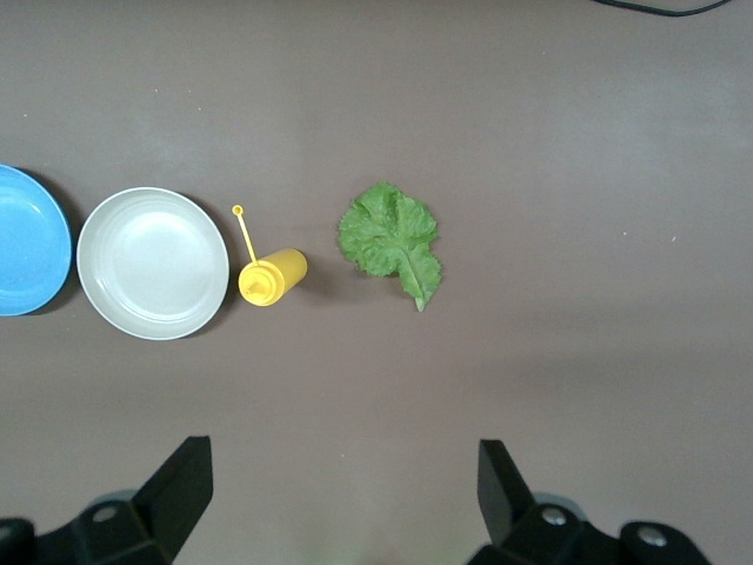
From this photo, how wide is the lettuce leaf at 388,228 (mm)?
about 141mm
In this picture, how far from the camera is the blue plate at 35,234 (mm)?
about 584mm
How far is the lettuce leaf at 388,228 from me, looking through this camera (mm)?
about 576mm
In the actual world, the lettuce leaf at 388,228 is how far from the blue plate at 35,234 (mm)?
about 457mm
